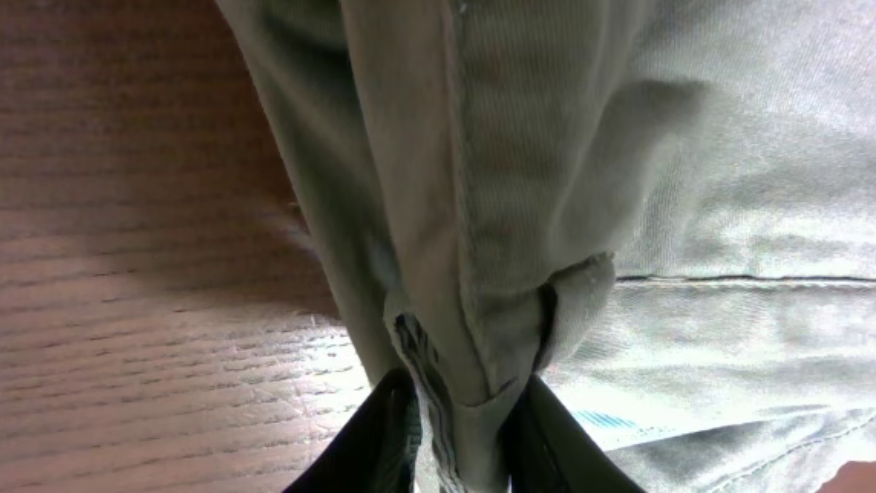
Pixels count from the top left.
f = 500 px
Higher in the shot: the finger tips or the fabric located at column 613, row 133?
The fabric located at column 613, row 133 is higher in the shot.
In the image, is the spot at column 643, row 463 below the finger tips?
Yes.
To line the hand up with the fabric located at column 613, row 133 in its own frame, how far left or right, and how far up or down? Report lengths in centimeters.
To line the gripper up with the fabric located at column 613, row 133 in its own frame, it should move 2.9 cm to the right and 4.6 cm up.
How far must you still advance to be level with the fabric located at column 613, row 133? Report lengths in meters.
It's 0.019 m.
